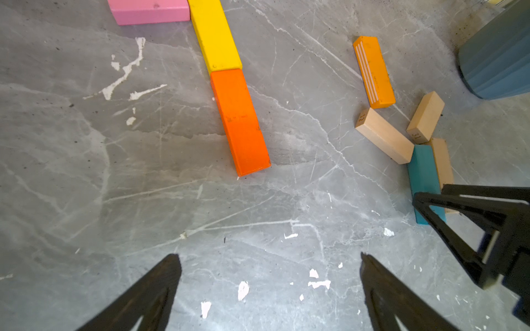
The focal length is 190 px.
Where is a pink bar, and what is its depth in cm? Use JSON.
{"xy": [131, 11], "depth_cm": 15.1}
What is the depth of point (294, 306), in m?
0.160
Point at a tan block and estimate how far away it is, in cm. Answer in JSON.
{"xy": [426, 117], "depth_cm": 24.2}
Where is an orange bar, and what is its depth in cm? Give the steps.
Location: (229, 84)
Endpoints: (225, 70), (255, 171)
Apparent size = sqrt((255 - 225)^2 + (171 - 70)^2) = 105 px
True size ≈ 8.9 cm
Depth = focal length * true size / apparent size = 190 * 8.9 / 105 = 16.1 cm
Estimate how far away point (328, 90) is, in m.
0.219
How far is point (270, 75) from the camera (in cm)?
19.7
